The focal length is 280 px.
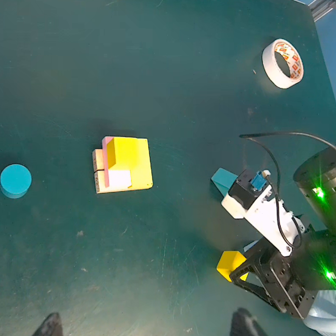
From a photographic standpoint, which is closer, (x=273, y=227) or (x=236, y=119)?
(x=273, y=227)

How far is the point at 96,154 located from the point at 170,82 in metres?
0.181

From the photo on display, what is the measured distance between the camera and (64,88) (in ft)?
1.205

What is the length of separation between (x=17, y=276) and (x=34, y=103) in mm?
188

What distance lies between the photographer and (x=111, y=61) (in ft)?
1.356

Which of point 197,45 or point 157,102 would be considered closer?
point 157,102

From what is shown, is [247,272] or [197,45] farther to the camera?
[197,45]

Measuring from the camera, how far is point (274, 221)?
0.325 metres

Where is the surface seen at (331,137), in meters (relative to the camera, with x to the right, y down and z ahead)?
(0.361, -0.063, 0.665)

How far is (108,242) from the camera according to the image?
35.4 cm

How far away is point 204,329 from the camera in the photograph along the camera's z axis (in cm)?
39.6

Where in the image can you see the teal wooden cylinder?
(15,179)

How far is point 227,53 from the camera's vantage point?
0.550m

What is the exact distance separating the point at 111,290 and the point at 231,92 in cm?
37.4

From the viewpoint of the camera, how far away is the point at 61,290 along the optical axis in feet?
1.033

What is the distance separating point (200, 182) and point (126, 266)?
0.543 feet

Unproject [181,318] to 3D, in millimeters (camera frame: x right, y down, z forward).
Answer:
(16, 185, 382)

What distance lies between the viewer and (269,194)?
335mm
